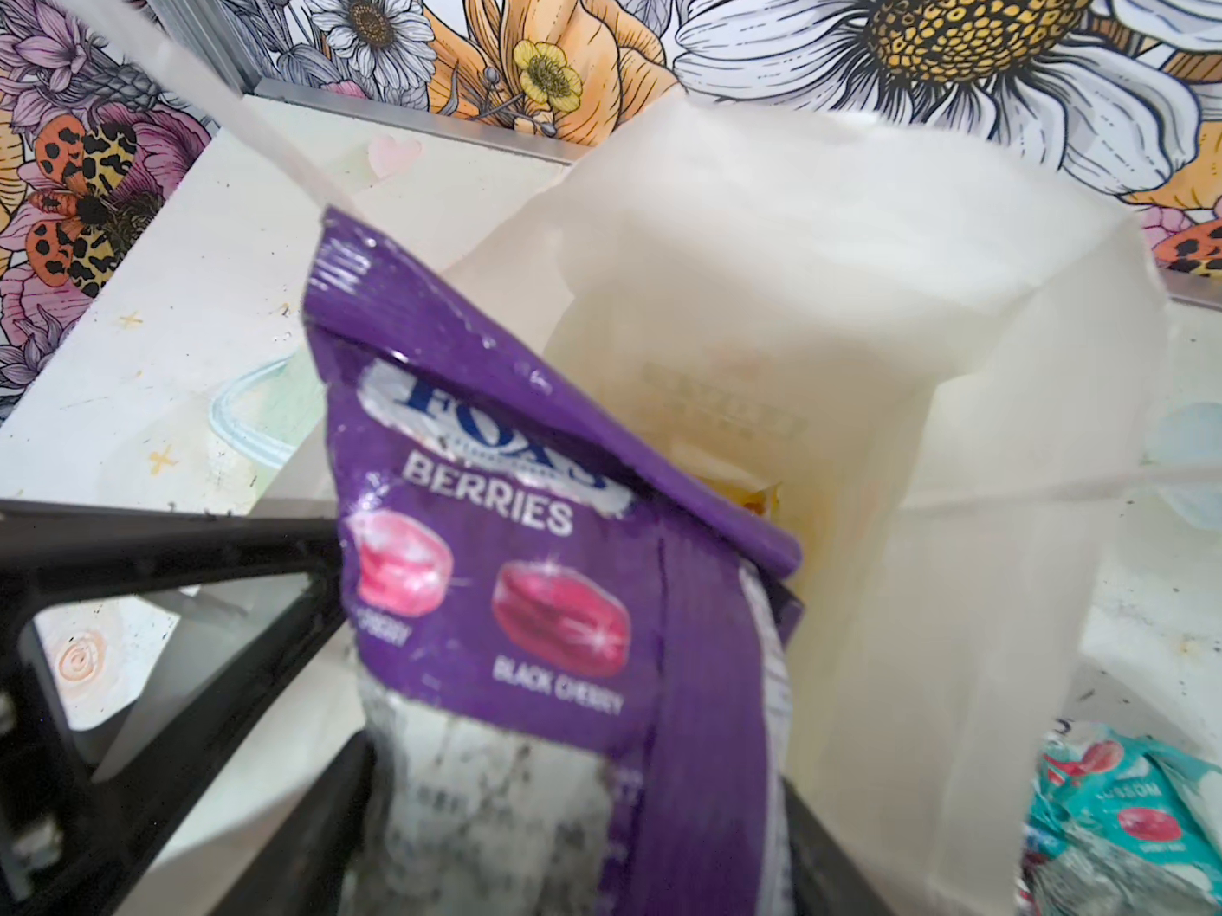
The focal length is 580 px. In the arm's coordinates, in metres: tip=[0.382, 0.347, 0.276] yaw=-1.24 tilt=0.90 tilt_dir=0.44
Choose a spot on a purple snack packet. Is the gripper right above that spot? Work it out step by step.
Purple snack packet: pixel (504, 560)
Going straight down, the gripper lands at: (540, 760)
Gap right in the image ≈ 0.000 m
Gap up in the image ≈ 0.023 m
Image right, in the arm's axes = (cos(yaw), sin(yaw)) = (cos(-1.24), sin(-1.24)) = (0.325, -0.946)
Image up, in the arm's axes = (-sin(yaw), cos(yaw)) = (0.946, 0.325)
Move = gap right * image right + gap up * image up = 0.000 * (0.325, -0.946) + 0.023 * (0.946, 0.325) = (0.022, 0.007) m
Target = tip + move = (0.382, 0.347) + (0.022, 0.007) = (0.404, 0.354) m
Distance to move = sqrt(0.022^2 + 0.007^2) = 0.023 m
Lined up (within 0.02 m)? 0.023 >= 0.02, so no
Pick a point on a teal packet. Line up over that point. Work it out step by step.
Teal packet: pixel (1117, 822)
Going straight down, the gripper lands at: (540, 760)
Gap right in the image ≈ 0.220 m
Gap up in the image ≈ -0.036 m
Image right, in the arm's axes = (cos(yaw), sin(yaw)) = (cos(-1.24), sin(-1.24)) = (0.325, -0.946)
Image up, in the arm's axes = (-sin(yaw), cos(yaw)) = (0.946, 0.325)
Move = gap right * image right + gap up * image up = 0.220 * (0.325, -0.946) + (-0.036) * (0.946, 0.325) = (0.037, -0.220) m
Target = tip + move = (0.382, 0.347) + (0.037, -0.220) = (0.419, 0.127) m
Distance to move = sqrt(0.037^2 + (-0.220)^2) = 0.223 m
Lined up before moving (within 0.02 m)? 0.223 >= 0.02, so no
